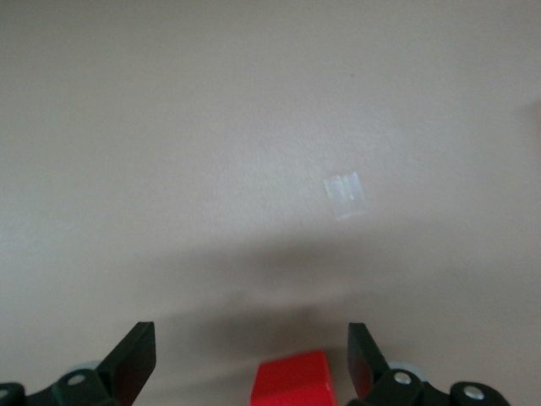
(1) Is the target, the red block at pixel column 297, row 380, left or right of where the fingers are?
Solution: right
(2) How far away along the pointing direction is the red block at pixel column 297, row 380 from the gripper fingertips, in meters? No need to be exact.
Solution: 0.04 meters
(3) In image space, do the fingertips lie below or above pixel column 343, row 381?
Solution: above
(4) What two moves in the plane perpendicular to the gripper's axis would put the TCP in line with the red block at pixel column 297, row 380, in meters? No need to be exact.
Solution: right by 0.03 meters; down by 0.05 meters
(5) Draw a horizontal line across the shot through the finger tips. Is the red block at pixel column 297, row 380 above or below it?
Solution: below
